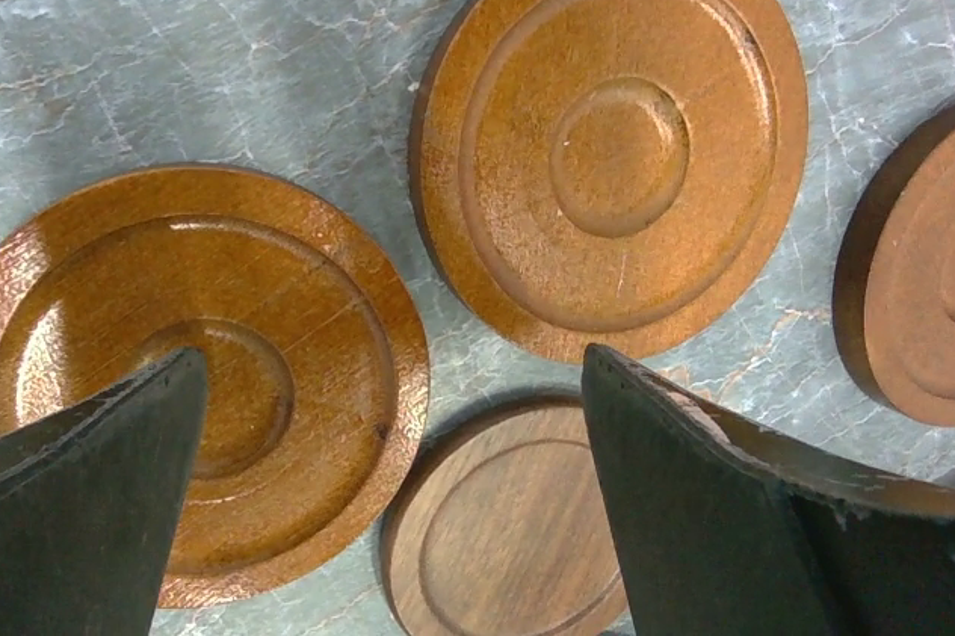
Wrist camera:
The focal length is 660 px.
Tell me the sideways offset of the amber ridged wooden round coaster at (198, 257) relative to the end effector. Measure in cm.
left by 4.2
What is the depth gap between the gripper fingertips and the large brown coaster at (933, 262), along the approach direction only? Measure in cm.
5.0
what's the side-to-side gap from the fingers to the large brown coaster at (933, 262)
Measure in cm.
right by 16.9
